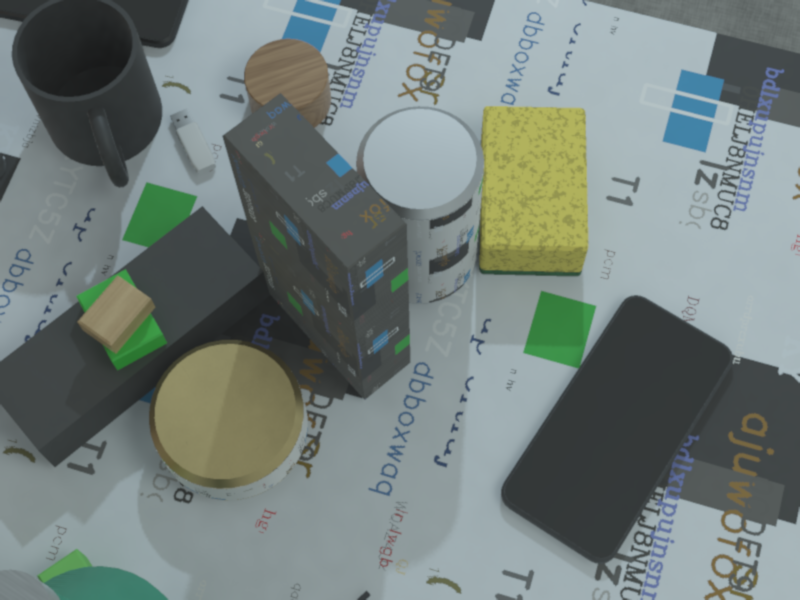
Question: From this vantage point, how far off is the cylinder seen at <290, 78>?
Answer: approximately 802 millimeters

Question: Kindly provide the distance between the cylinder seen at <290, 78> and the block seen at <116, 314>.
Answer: approximately 191 millimeters

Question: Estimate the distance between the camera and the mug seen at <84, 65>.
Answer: approximately 834 millimeters

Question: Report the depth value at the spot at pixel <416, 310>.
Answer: approximately 778 millimeters

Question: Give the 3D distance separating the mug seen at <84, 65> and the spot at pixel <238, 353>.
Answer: approximately 232 millimeters

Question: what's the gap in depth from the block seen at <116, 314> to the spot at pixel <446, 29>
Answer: approximately 141 millimeters

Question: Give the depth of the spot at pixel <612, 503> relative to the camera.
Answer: approximately 724 millimeters

